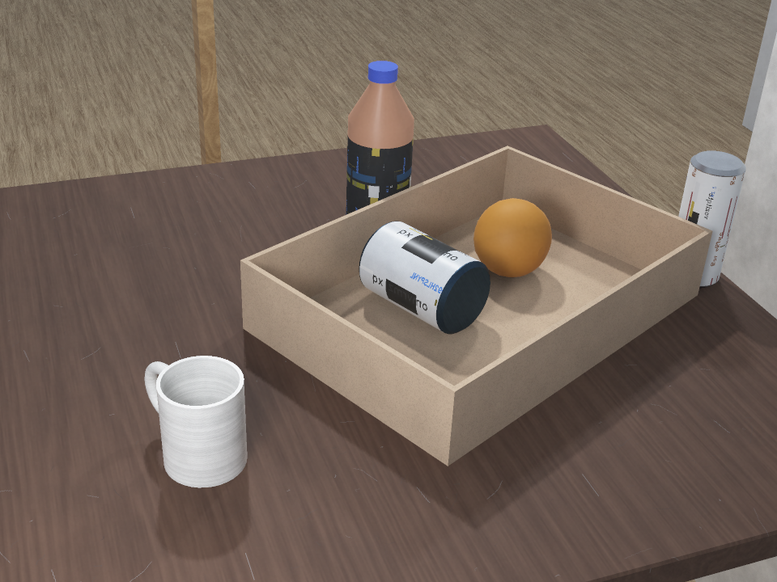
Question: How far is the mug at [200, 431] to the bottle at [379, 141], in inches?
Answer: Approx. 16.2 inches.

Question: In terms of distance to the camera, which is greater: the mug at [200, 431] or the can at [713, 203]?
Answer: The can.

Question: Work out how far the point at [507, 206] is from the point at [637, 223]. Give it in inches.
Answer: Approx. 5.7 inches.

Question: What is the distance between the point at [639, 96] and the can at [713, 203], measured point to point, in inches?
Answer: Approx. 119.2 inches.

Question: Tell me how far into the scene the bottle at [379, 141] sits, measured from the camera. Give it in inches.
Answer: Approx. 42.1 inches.

Question: How far from the camera would you say the point at [410, 286] is, in inches?
Answer: Approx. 38.1 inches.

Question: Less than 14 inches between the lens and the point at [530, 437]?
Answer: No.

